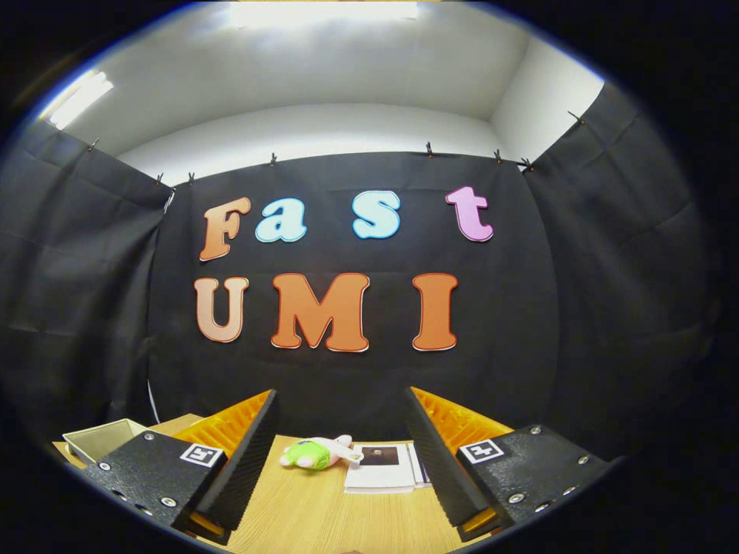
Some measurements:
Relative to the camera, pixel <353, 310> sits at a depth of 36 in.
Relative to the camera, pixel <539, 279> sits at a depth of 36 in.
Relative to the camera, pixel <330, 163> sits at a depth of 47 in.
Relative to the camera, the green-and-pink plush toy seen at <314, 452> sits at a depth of 18 in.
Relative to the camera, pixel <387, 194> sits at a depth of 42 in.
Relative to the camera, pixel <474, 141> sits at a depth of 83 in.
